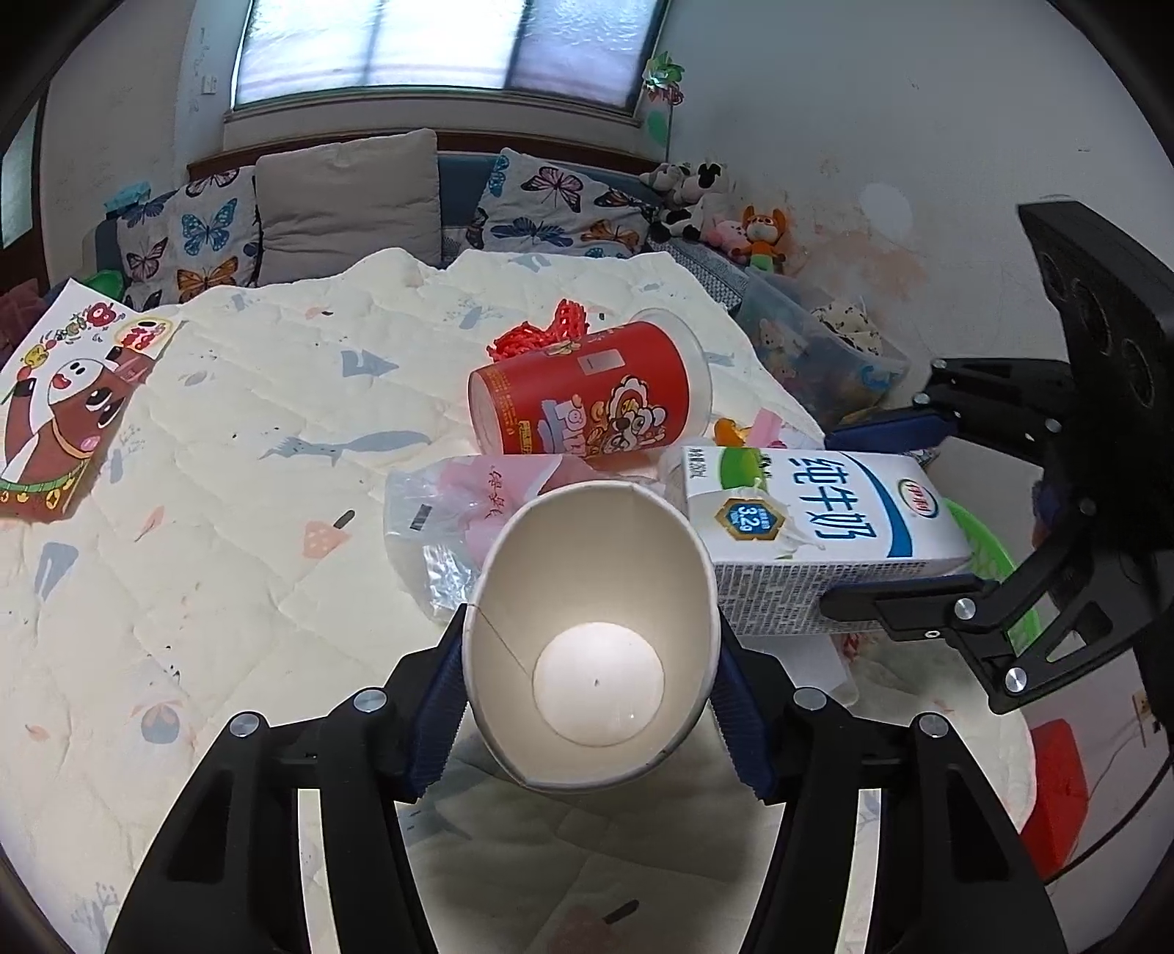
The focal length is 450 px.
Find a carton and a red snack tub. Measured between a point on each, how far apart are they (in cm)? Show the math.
Carton: pixel (814, 529), depth ≈ 13.3 cm
Red snack tub: pixel (593, 397), depth ≈ 21.5 cm
Offset across the image ≈ 9.1 cm
Depth offset = 21.5 - 13.3 = 8.2 cm
Straight-line distance = √(offset across the image² + depth offset²) = √(9.1² + 8.2²) = 12.2 cm
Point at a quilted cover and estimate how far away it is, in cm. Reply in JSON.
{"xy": [220, 514], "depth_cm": 18.6}
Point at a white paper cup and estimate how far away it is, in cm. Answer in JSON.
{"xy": [587, 646], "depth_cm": 13.6}
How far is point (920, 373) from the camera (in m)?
0.890
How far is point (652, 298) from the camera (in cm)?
47.6
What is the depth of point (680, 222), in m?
1.354
